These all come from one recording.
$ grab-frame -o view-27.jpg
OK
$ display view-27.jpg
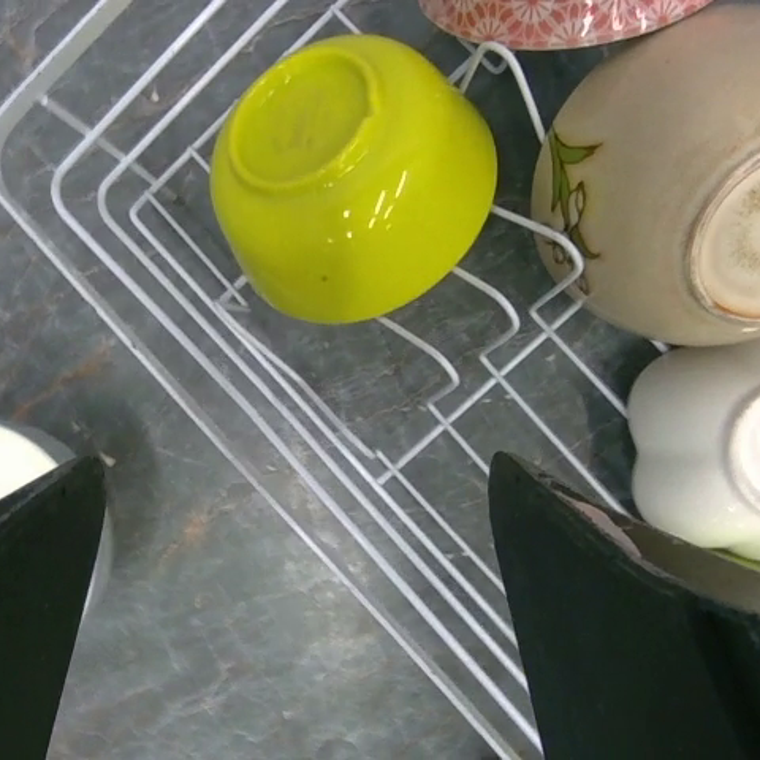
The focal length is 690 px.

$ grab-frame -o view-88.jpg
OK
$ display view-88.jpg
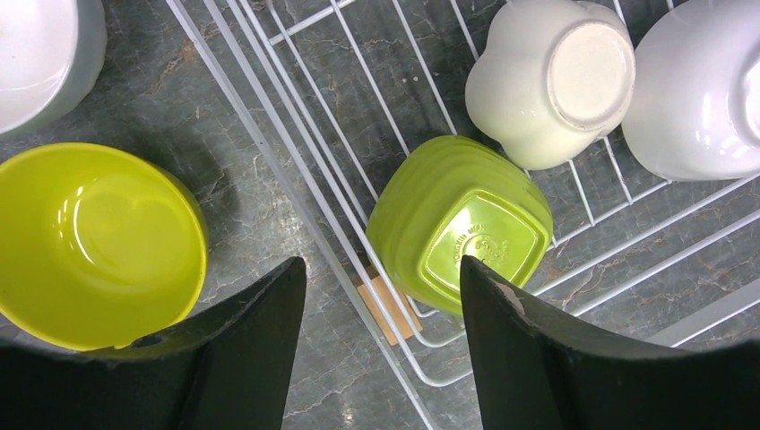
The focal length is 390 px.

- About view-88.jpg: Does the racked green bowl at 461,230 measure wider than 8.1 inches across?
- no
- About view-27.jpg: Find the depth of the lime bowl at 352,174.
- 9 inches
